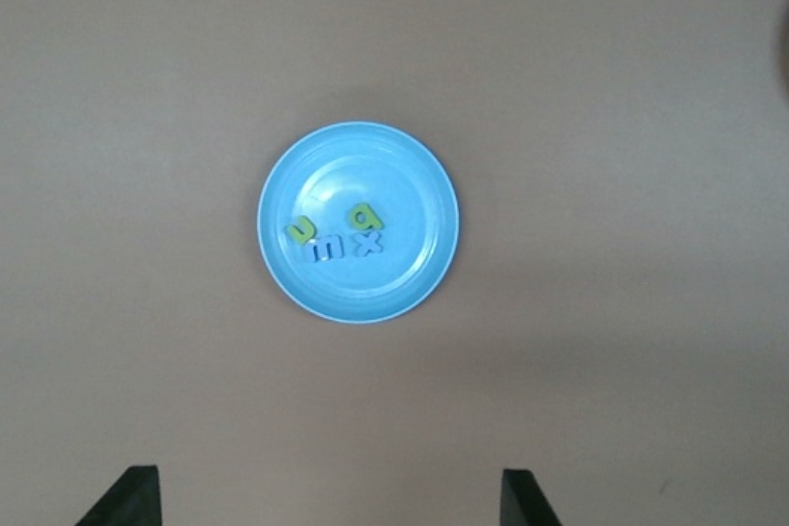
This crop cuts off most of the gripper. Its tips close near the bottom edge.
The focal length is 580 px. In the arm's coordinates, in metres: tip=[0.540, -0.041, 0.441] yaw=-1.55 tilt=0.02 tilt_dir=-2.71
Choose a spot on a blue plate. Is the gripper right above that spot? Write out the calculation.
Blue plate: pixel (356, 205)
Where the gripper would land: (354, 300)
Gap right in the image ≈ 0.004 m
Gap up in the image ≈ 0.097 m
Image right, in the arm's axes = (cos(yaw), sin(yaw)) = (cos(-1.55), sin(-1.55)) = (0.021, -1.000)
Image up, in the arm's axes = (-sin(yaw), cos(yaw)) = (1.000, 0.021)
Move = gap right × image right + gap up × image up = 0.004 × (0.021, -1.000) + 0.097 × (1.000, 0.021) = (0.097, -0.002) m
Goal = tip + move = (0.540, -0.041) + (0.097, -0.002) = (0.637, -0.043) m
Length of the move = √(0.097² + (-0.002)²) = 0.097 m
Lined up (within 0.02 m)? 0.097 ≥ 0.02, so no
